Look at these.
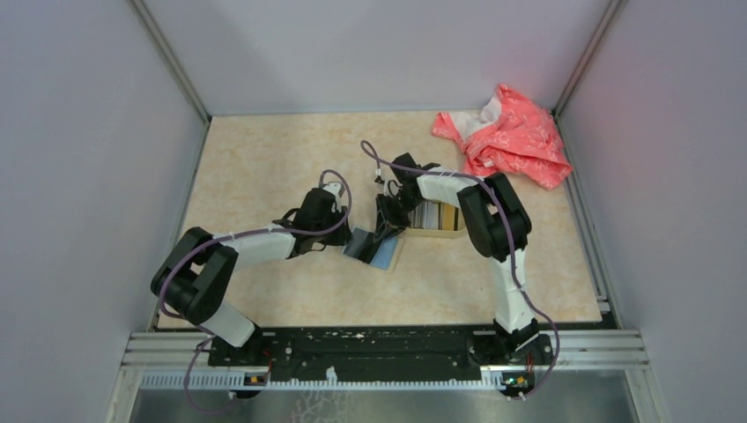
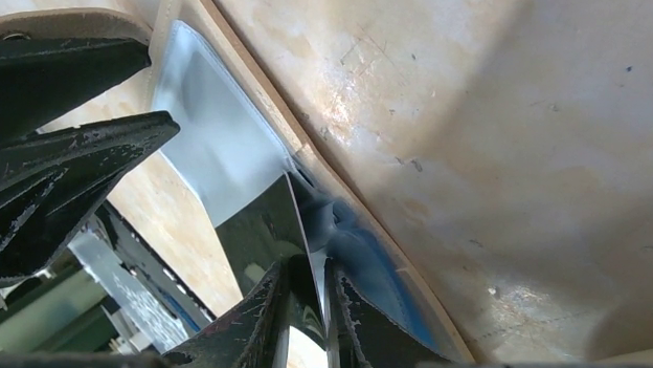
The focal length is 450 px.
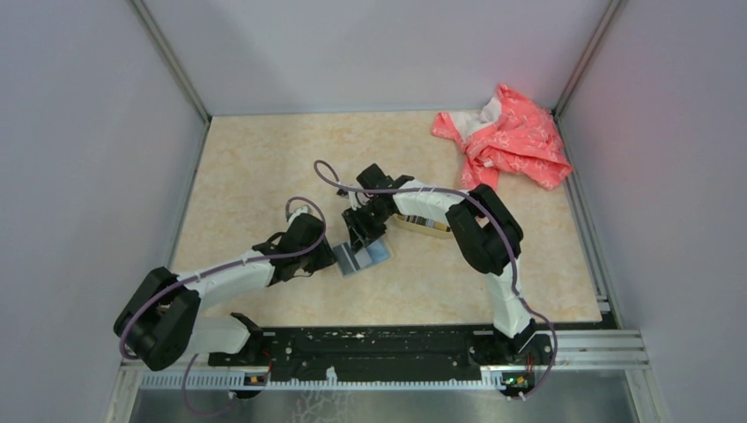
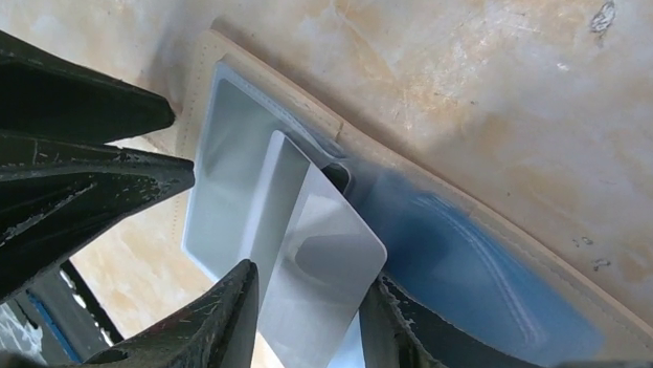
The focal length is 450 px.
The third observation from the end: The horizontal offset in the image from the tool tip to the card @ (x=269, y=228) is 0.5 inches to the left.
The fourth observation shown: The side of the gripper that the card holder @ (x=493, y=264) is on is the right.
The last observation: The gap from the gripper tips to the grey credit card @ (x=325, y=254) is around 0.7 inches.
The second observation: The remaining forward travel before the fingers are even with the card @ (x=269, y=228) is 0.4 inches.
